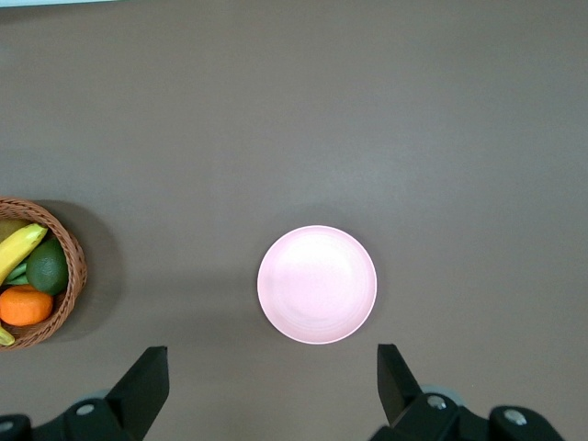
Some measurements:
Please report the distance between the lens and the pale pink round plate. 60.3cm
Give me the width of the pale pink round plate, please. 19.7cm
